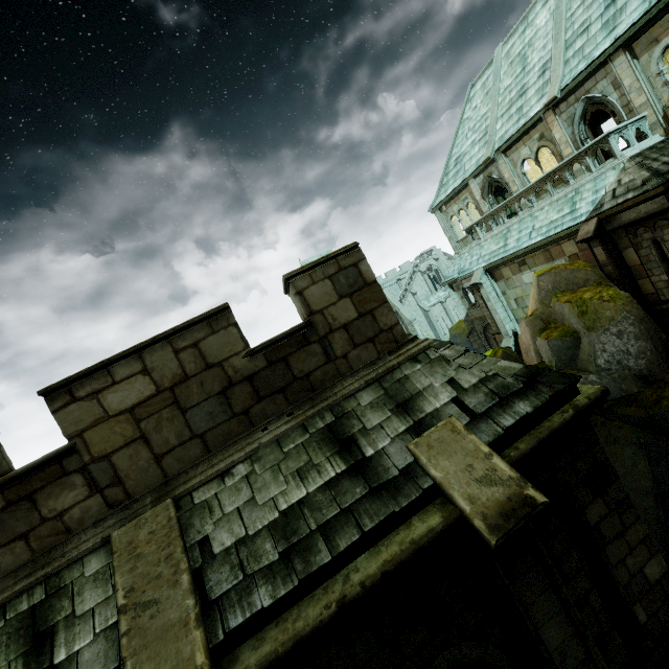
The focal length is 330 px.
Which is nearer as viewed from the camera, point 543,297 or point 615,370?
point 615,370

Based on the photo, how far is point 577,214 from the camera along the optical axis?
45.8ft

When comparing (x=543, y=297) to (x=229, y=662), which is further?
(x=543, y=297)

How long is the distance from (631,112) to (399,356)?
53.8ft

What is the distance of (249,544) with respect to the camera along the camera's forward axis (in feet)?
13.2

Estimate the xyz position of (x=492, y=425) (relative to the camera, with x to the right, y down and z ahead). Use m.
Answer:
(2.14, 1.24, 4.53)

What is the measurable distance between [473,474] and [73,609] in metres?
4.90

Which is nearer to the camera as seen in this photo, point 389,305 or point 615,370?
point 389,305

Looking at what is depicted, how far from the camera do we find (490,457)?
4.14 metres

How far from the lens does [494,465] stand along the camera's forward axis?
13.3 feet

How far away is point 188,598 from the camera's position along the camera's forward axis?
3.71 m

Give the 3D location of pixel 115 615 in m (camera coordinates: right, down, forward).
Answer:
(-2.46, 3.15, 3.76)

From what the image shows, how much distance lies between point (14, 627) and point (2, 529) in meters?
1.10

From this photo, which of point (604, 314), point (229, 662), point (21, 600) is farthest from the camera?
point (604, 314)

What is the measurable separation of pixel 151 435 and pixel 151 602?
75.3 inches

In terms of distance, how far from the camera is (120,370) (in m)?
4.67

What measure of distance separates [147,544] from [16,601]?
1560 millimetres

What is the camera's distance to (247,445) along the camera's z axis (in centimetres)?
481

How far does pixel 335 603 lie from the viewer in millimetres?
3428

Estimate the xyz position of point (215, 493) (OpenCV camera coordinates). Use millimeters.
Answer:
(-1578, 2120, 4449)

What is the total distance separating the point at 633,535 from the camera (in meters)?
4.88

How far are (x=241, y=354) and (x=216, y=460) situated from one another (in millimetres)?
1537

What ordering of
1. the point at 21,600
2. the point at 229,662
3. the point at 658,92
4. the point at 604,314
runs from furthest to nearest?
the point at 658,92, the point at 604,314, the point at 21,600, the point at 229,662
